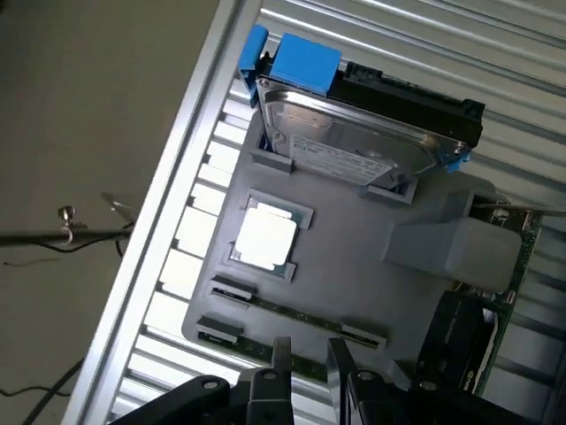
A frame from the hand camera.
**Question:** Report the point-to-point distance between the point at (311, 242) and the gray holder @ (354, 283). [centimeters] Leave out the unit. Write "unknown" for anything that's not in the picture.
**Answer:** 5.0

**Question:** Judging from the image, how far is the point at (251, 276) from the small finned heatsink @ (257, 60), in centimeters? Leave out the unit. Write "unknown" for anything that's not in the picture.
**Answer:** unknown

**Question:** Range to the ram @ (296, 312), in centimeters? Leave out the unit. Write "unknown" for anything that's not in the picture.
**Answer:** 28.7

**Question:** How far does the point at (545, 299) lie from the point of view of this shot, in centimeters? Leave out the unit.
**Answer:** 29.3

